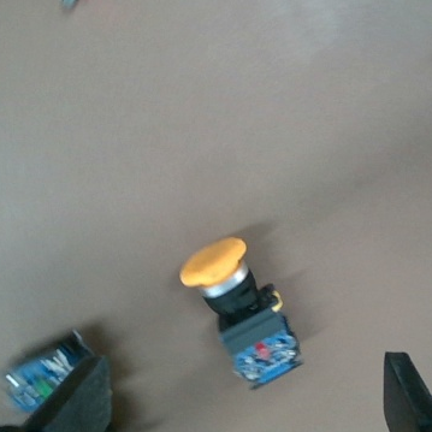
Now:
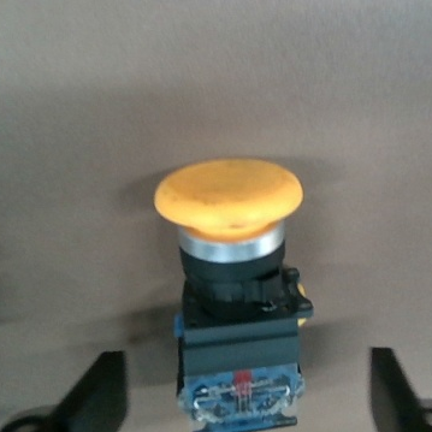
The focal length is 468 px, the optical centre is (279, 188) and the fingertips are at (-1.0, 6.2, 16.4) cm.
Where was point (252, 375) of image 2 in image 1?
[263, 344]
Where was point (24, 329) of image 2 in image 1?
[155, 369]
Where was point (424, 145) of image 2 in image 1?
[310, 191]
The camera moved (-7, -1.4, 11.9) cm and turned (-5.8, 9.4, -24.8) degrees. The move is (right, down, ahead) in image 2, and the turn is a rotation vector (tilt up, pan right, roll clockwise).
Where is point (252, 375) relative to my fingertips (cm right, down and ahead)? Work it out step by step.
In image 1: (263, 344)
Lens distortion: small
Corrected for the turn = (263, 344) rotated by (5.8, -9.4, 24.8) degrees = (134, 261)
Disparity in x = 134 - 252 = -118 px
Pixels from centre = 134 - 279 = -145 px
Depth = (focal length * move right - pixels from centre * move ahead) / disparity = (468 * (-7) - (-145) * 11.9) / (-118) = (-3276 - (-1725.5)) / (-118) = -1550.5 / (-118) = 13.1 cm
Right of the camera = (x - centre x) * depth / focal length = (252 - 279) * 13.1 / 468 = -0.8 cm
Down from the camera = (y - centre y) * depth / focal length = (375 - 188) * 13.1 / 468 = 5.2 cm
From the fingertips = (right, down, depth) - fingertips = (-0.8, 5.2, 13.1) - (-1.0, 6.2, 16.4) = (0.2, -1.0, -3.3) cm
Would the fingertips close on that exact spot? maybe
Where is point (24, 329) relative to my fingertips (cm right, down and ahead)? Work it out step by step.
In image 1: (155, 369)
Lens distortion: small
Corrected for the turn = (155, 369) rotated by (5.8, -9.4, 24.8) degrees = (16, 241)
Disparity in y = 241 - 329 = -88 px
Pixels from centre = 241 - 188 = 53 px
Depth = (focal length * move down - pixels from centre * move ahead) / disparity = (468 * (-1.4) - 53 * 11.9) / (-88) = (-655.2 - 630.7) / (-88) = -1285.9 / (-88) = 14.6 cm
Right of the camera = (x - centre x) * depth / focal length = (24 - 279) * 14.6 / 468 = -8.0 cm
Down from the camera = (y - centre y) * depth / focal length = (329 - 188) * 14.6 / 468 = 4.4 cm
From the fingertips = (right, down, depth) - fingertips = (-8.0, 4.4, 14.6) - (-1.0, 6.2, 16.4) = (-7.0, -1.8, -1.8) cm
Would the fingertips close on that exact spot? no
